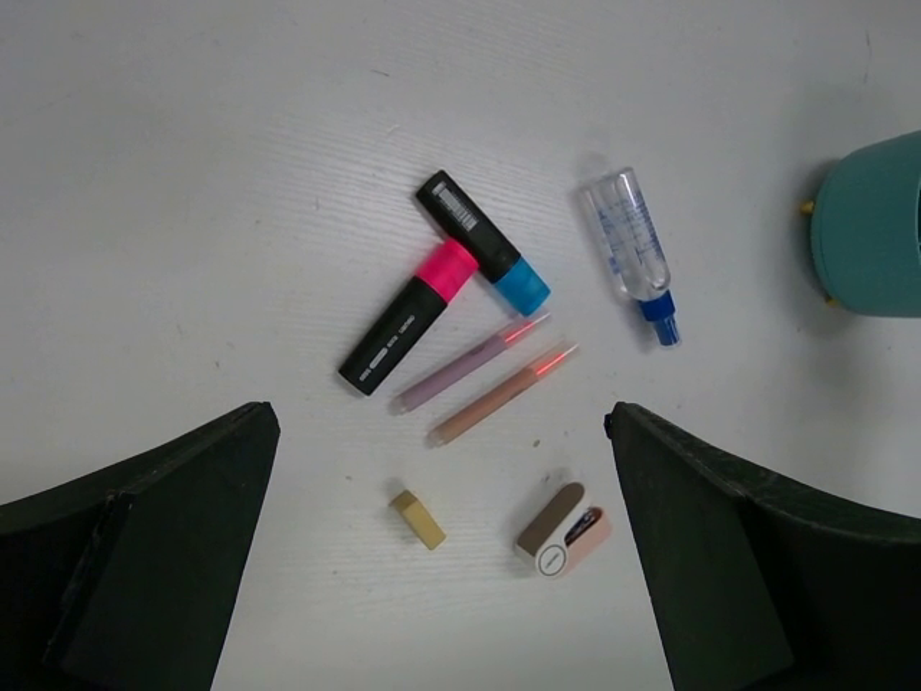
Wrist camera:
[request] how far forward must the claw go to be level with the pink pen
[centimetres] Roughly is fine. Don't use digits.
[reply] fifteen centimetres
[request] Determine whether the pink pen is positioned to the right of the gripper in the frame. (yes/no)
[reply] yes
